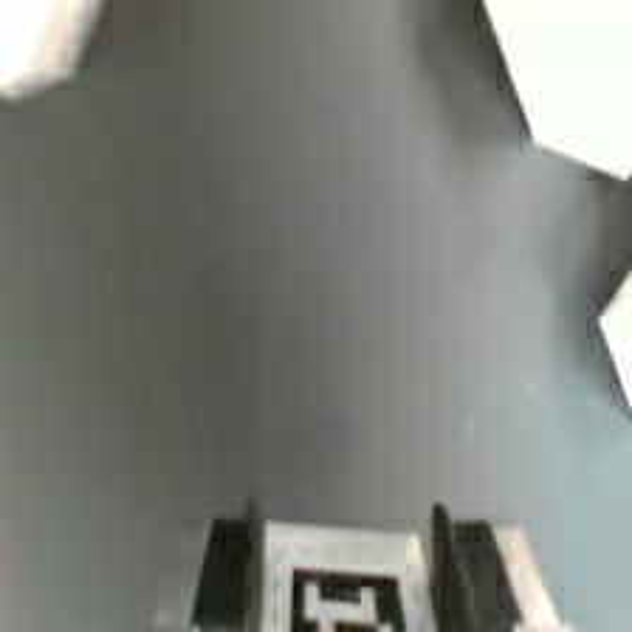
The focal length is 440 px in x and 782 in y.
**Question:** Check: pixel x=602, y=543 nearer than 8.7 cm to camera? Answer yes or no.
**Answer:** no

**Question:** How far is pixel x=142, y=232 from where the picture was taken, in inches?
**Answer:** It's about 4.2 in away.

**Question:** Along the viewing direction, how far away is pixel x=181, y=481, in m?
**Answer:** The camera is 0.123 m from pixel x=181, y=481.

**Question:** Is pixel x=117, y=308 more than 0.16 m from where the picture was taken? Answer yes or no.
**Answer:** no

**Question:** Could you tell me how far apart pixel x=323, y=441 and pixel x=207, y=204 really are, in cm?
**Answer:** I'd say 5.0 cm.

